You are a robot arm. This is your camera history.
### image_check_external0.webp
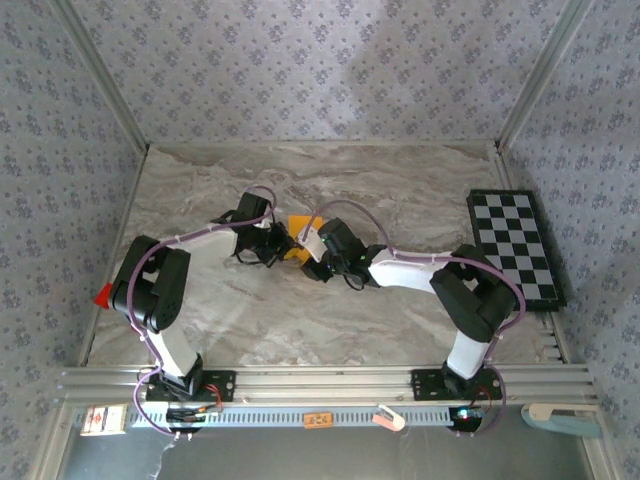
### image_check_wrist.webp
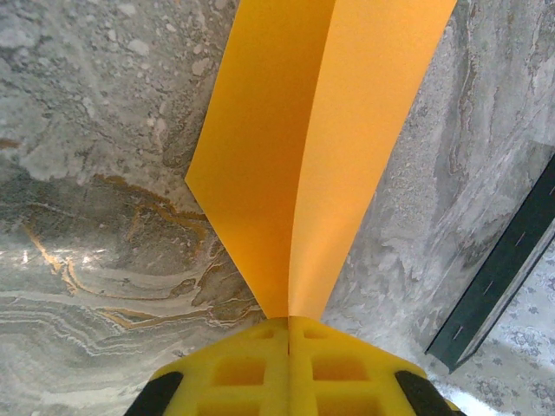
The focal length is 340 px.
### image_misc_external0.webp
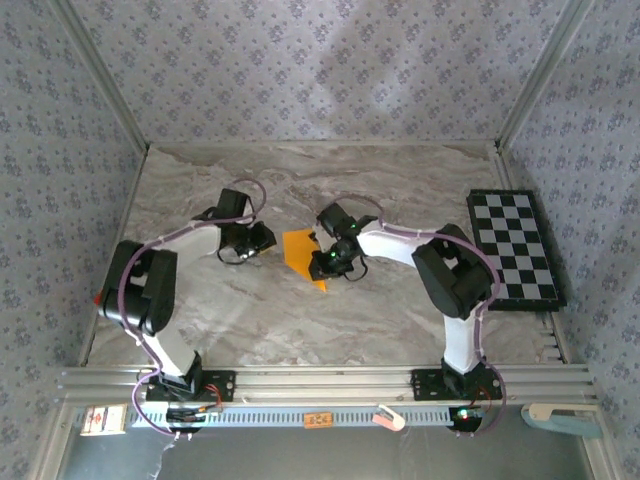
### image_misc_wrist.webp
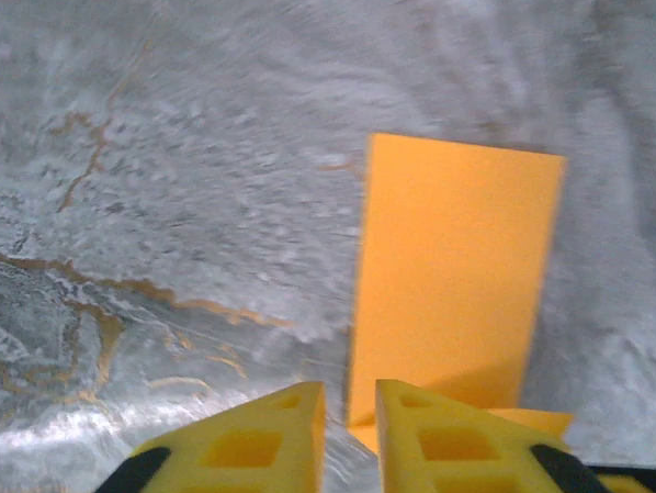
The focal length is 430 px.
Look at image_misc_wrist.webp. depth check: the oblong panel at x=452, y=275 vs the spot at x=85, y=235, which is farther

From the camera's viewpoint, the farther of the oblong panel at x=452, y=275 and the spot at x=85, y=235 is the oblong panel at x=452, y=275.

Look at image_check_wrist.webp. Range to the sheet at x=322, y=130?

From the look of it, the sheet at x=322, y=130 is 9.3 cm from the camera.

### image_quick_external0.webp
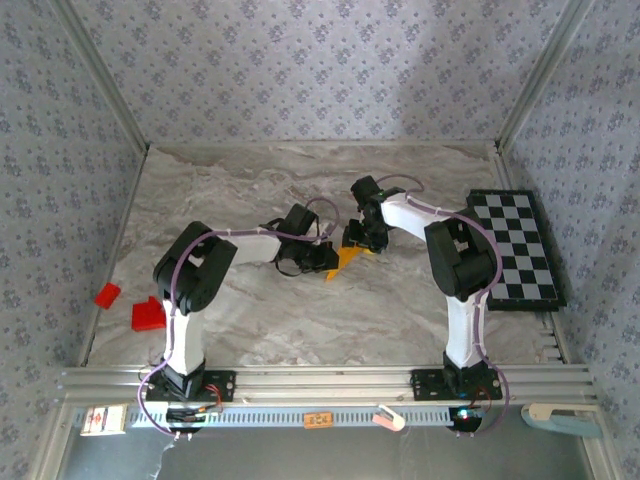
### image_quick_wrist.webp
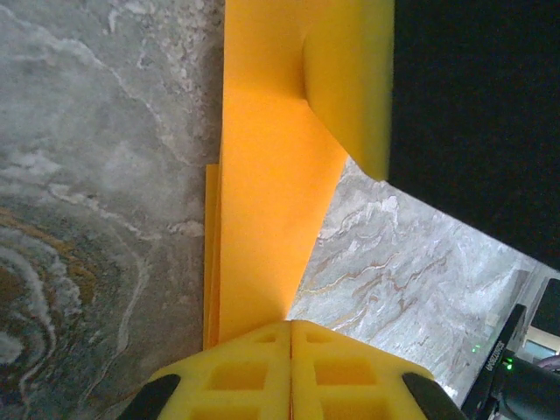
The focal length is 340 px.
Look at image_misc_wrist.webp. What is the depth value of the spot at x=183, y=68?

The spot at x=183, y=68 sits 9.8 cm from the camera.

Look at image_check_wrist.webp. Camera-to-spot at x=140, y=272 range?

Along the camera's viewing axis, the spot at x=140, y=272 is 10.5 cm out.

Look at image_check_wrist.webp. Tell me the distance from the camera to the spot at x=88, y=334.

The photo places the spot at x=88, y=334 at a depth of 10.3 cm.

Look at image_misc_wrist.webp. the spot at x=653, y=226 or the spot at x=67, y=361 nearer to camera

Between the spot at x=653, y=226 and the spot at x=67, y=361, the one closer to the camera is the spot at x=67, y=361.

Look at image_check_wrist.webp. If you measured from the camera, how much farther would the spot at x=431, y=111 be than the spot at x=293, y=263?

The distance from the camera to the spot at x=431, y=111 exceeds that to the spot at x=293, y=263 by 8.7 cm.

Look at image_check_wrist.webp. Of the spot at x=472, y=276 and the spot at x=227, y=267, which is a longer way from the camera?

Checking the spot at x=472, y=276 against the spot at x=227, y=267, the farther from the camera turns out to be the spot at x=472, y=276.

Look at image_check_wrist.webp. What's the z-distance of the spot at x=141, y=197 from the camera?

The camera is separated from the spot at x=141, y=197 by 9.3 cm.

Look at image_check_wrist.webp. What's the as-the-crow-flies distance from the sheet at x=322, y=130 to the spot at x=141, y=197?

The segment joining the sheet at x=322, y=130 and the spot at x=141, y=197 has a length of 5.3 cm.

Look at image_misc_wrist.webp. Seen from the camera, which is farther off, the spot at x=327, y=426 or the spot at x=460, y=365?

Of the spot at x=327, y=426 and the spot at x=460, y=365, the more remote from the camera is the spot at x=460, y=365.

